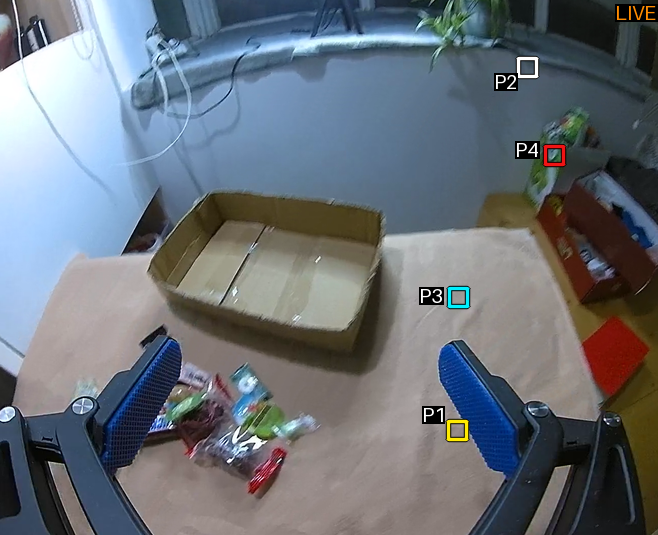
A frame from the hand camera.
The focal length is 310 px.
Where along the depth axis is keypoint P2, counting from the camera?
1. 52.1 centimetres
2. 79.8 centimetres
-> 1. 52.1 centimetres
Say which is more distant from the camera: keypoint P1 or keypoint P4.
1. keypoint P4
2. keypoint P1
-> 1. keypoint P4
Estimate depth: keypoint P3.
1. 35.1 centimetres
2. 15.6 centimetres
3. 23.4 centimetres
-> 1. 35.1 centimetres
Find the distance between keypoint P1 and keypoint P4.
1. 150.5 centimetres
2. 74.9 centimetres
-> 2. 74.9 centimetres
